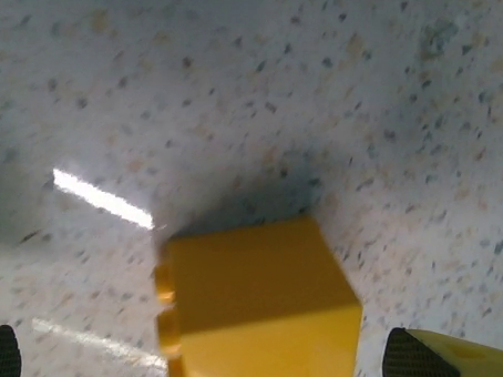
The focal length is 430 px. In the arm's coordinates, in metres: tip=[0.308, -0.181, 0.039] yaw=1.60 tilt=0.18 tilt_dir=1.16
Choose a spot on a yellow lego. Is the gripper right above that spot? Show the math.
Yellow lego: pixel (259, 325)
Spot straight below the gripper: (200, 349)
Offset right in the image ≈ 0.012 m
Offset up in the image ≈ 0.010 m
Image right, in the arm's axes = (cos(yaw), sin(yaw)) = (cos(1.60), sin(1.60)) = (-0.029, 1.000)
Image up, in the arm's axes = (-sin(yaw), cos(yaw)) = (-1.000, -0.029)
Move = offset right × image right + offset up × image up = 0.012 × (-0.029, 1.000) + 0.010 × (-1.000, -0.029) = (-0.010, 0.012) m
New position = tip + move = (0.308, -0.181) + (-0.010, 0.012) = (0.298, -0.169) m
Length of the move = √((-0.010)² + 0.012²) = 0.016 m
Lined up (within 0.02 m)? 0.016 < 0.02, so yes
